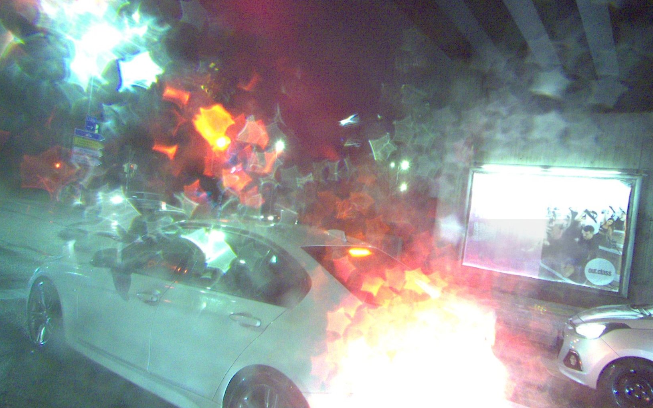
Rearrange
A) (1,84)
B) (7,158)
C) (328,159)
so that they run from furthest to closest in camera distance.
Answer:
(1,84)
(7,158)
(328,159)

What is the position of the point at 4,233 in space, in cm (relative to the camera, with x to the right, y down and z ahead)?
(-870, 79, 1126)

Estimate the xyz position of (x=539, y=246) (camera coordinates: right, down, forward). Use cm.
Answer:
(535, 103, 958)

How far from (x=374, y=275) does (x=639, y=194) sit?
8842 mm

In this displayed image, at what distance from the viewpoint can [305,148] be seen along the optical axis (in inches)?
1179

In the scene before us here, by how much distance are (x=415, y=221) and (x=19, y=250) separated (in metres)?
12.0

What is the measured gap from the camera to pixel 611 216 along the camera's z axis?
28.9 feet

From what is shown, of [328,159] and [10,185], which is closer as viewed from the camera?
[328,159]

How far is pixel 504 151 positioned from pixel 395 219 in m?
6.12

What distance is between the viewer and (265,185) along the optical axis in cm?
7053

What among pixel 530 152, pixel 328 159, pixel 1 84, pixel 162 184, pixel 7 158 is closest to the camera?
pixel 530 152

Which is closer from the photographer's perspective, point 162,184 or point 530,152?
point 530,152

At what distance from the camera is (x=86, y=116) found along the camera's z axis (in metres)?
25.6

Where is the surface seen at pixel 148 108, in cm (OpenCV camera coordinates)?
(-2480, -1275, 5784)

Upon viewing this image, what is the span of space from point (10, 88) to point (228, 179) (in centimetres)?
6206

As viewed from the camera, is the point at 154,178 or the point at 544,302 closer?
the point at 544,302

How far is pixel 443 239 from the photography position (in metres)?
11.0

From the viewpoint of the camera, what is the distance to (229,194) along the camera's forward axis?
1279cm

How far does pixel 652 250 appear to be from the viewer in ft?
27.7

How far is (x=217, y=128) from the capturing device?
6566cm

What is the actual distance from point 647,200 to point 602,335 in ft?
21.8

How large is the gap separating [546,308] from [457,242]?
2.77 metres

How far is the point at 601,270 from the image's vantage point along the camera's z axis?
29.0 feet
